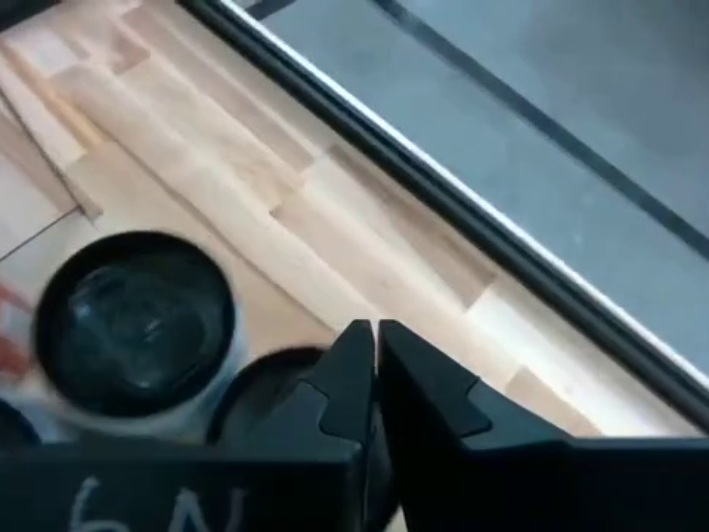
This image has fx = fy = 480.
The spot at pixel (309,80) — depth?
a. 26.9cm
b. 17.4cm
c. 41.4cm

c

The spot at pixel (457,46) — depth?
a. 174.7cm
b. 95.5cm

a

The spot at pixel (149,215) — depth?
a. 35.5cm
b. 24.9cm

a

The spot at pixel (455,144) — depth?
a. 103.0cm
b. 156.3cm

b

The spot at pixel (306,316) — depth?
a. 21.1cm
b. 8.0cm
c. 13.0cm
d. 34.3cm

d

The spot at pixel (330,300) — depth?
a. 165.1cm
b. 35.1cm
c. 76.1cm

b

